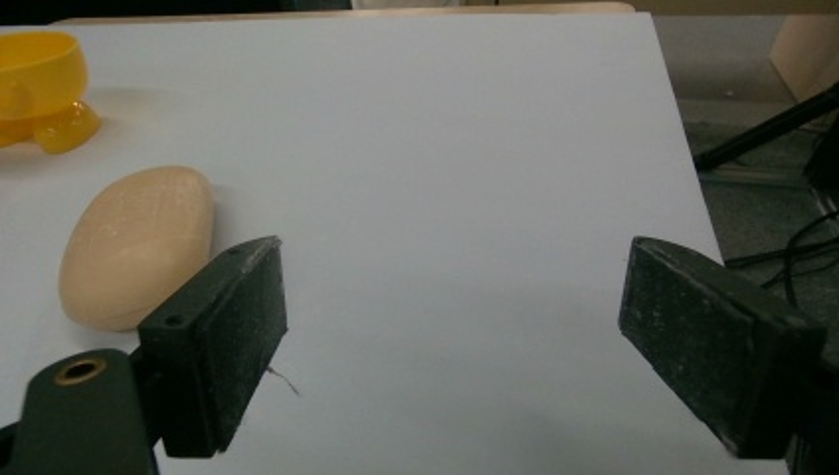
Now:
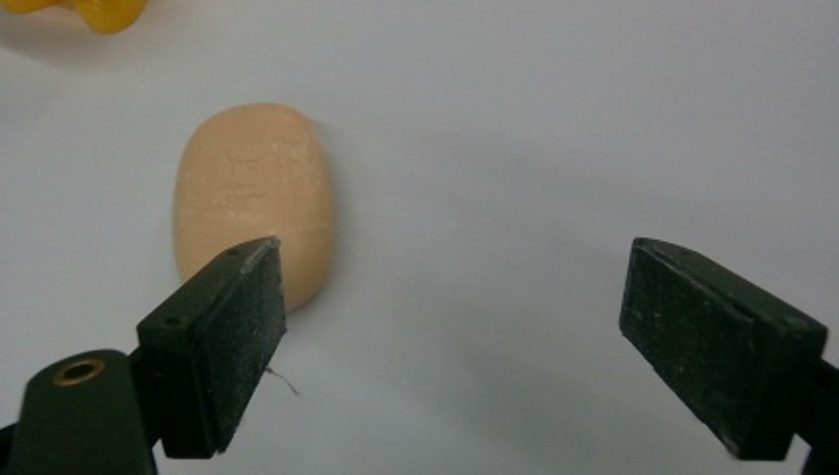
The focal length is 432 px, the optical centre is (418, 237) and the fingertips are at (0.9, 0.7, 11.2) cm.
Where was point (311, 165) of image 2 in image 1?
[194, 197]
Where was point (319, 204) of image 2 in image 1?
[195, 222]
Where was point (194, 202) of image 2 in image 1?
[86, 232]
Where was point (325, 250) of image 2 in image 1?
[196, 257]
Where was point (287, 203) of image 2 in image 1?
[165, 221]
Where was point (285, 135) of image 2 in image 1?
[175, 179]
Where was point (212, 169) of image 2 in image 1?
[107, 208]
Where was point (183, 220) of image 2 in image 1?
[73, 247]
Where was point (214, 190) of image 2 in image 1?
[104, 221]
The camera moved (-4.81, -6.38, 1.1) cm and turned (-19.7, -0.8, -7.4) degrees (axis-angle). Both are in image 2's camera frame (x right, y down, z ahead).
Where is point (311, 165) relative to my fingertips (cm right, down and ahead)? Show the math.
Same point in image 1: (194, 197)
Lens distortion: small
Without the rotation = (194, 197) rotated by (19.7, 0.8, 7.4) degrees = (195, 4)
Parallax in y = 4 - 165 = -161 px
Pixels from centre = 4 - 237 = -233 px
Depth = (focal length * move down - pixels from centre * move ahead) / parallax = (432 * (-6.38) - (-233) * 1.1) / (-161) = (-2756.16 - (-256.3)) / (-161) = -2499.86 / (-161) = 15.5 cm
Right of the camera = (x - centre x) * depth / focal length = (311 - 418) * 15.5 / 432 = -3.8 cm
Down from the camera = (y - centre y) * depth / focal length = (165 - 237) * 15.5 / 432 = -2.6 cm
From the fingertips = (right, down, depth) - fingertips = (-3.8, -2.6, 15.5) - (0.9, 0.7, 11.2) = (-4.7, -3.3, 4.3) cm
Would closing now pinch that exact spot? no
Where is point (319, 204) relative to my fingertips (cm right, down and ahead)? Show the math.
Same point in image 1: (195, 222)
Lens distortion: small
Without the rotation = (195, 222) rotated by (19.7, 0.8, 7.4) degrees = (198, 34)
Parallax in y = 34 - 204 = -170 px
Pixels from centre = 34 - 237 = -203 px
Depth = (focal length * move down - pixels from centre * move ahead) / parallax = (432 * (-6.38) - (-203) * 1.1) / (-170) = (-2756.16 - (-223.3)) / (-170) = -2532.86 / (-170) = 14.9 cm
Right of the camera = (x - centre x) * depth / focal length = (319 - 418) * 14.9 / 432 = -3.4 cm
Down from the camera = (y - centre y) * depth / focal length = (204 - 237) * 14.9 / 432 = -1.1 cm
From the fingertips = (right, down, depth) - fingertips = (-3.4, -1.1, 14.9) - (0.9, 0.7, 11.2) = (-4.3, -1.8, 3.7) cm
Would closing now pinch that exact spot? no
